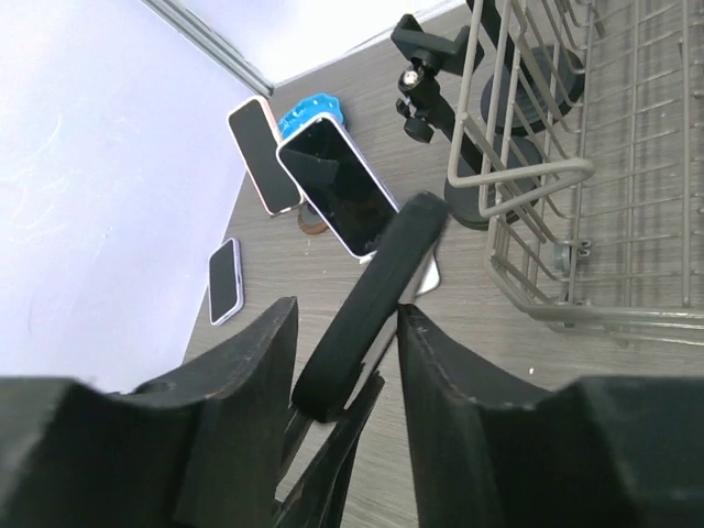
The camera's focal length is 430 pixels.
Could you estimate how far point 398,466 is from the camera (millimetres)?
The depth is 419 mm.
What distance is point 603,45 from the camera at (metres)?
Approximately 0.447 m.
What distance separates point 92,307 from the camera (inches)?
Approximately 27.5 in.
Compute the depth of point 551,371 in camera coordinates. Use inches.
The camera is 14.3 in from point 551,371.
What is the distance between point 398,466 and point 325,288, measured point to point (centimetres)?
Around 24.4 cm, point to point.
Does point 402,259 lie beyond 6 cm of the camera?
yes
